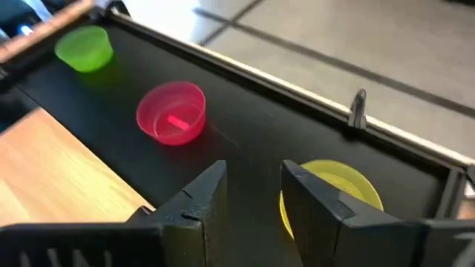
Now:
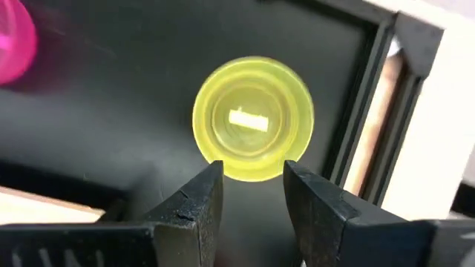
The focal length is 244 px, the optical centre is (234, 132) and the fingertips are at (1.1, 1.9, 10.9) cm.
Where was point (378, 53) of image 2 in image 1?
[452, 194]
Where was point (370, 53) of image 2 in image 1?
[443, 193]
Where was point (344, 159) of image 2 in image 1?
out of view
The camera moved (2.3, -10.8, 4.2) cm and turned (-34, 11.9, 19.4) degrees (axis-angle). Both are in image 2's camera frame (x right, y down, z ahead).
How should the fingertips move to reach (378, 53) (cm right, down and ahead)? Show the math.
Match in image 1: (452, 194)
Lens distortion: small
Corrected for the turn = (452, 194) rotated by (34, -11.9, -19.4) degrees = (375, -19)
Parallax in y = -19 - 53 = -72 px
Pixels from centre = -19 - 132 = -151 px
Depth = (focal length · move down - pixels from centre · move ahead) / parallax = (244 · (-10.8) - (-151) · 4.2) / (-72) = (-2635.2 - (-634.2)) / (-72) = -2001 / (-72) = 27.8 cm
Right of the camera ≈ 16.5 cm
Down from the camera ≈ -9.2 cm
From the fingertips = (right, down, depth) - fingertips = (16.5, -9.2, 27.8) - (1.1, 1.9, 10.9) = (15.4, -11.1, 16.9) cm
Is that point where the fingertips would close? no
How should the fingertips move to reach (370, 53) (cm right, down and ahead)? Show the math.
Match in image 1: (443, 193)
Lens distortion: small
Corrected for the turn = (443, 193) rotated by (34, -11.9, -19.4) degrees = (368, -17)
Parallax in y = -17 - 53 = -70 px
Pixels from centre = -17 - 132 = -149 px
Depth = (focal length · move down - pixels from centre · move ahead) / parallax = (244 · (-10.8) - (-149) · 4.2) / (-70) = (-2635.2 - (-625.8)) / (-70) = -2009.4 / (-70) = 28.7 cm
Right of the camera ≈ 16.2 cm
Down from the camera ≈ -9.5 cm
From the fingertips = (right, down, depth) - fingertips = (16.2, -9.5, 28.7) - (1.1, 1.9, 10.9) = (15.1, -11.4, 17.8) cm
Is that point where the fingertips would close? no
